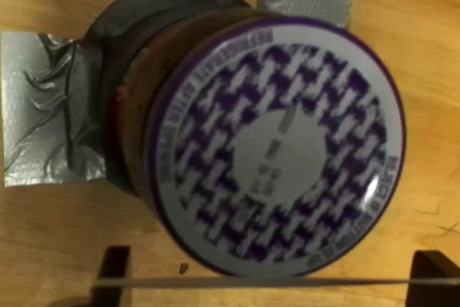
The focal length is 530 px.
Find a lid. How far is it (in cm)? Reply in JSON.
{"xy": [276, 130], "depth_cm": 13.0}
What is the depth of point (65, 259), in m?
0.274
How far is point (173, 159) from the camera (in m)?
0.126
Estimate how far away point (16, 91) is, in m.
0.245
